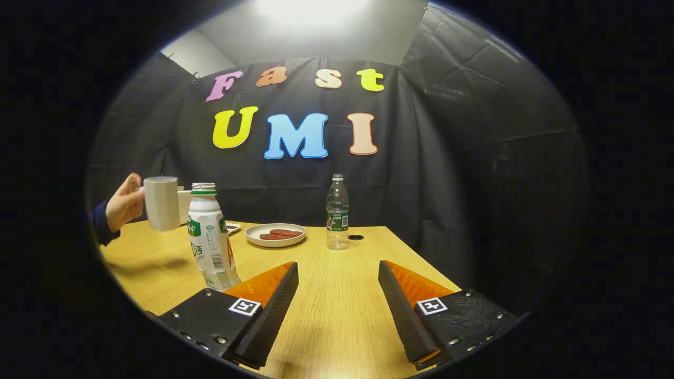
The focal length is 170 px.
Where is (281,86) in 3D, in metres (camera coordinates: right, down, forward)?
(-0.418, -0.888, 0.922)

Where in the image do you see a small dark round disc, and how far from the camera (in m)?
[356, 237], 0.590 m

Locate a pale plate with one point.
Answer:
[263,239]

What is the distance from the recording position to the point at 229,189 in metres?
0.949

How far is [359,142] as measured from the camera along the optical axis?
0.962 m

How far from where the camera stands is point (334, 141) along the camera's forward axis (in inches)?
37.58

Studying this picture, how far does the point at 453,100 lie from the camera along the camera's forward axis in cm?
59.4

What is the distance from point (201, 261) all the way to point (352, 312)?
21.7 centimetres

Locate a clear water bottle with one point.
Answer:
[337, 213]

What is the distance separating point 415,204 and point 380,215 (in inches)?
8.47

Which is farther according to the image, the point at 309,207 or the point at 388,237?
the point at 309,207

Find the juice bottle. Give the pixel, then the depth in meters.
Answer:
(209,239), 0.164 meters

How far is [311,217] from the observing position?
3.222 feet

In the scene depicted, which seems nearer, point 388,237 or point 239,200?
point 388,237

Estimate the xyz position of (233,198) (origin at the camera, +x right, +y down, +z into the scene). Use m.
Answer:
(-0.694, 0.018, 0.953)

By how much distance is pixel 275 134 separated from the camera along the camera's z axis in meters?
0.933

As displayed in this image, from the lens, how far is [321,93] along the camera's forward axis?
93.9 centimetres

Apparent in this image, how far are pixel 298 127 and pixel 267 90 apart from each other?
0.476 metres

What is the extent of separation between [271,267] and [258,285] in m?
0.281

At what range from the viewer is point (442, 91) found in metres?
0.634

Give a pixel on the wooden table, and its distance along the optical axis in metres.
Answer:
(343, 305), 0.204 metres

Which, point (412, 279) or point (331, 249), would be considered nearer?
point (412, 279)

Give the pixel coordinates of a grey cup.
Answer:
(162, 203)
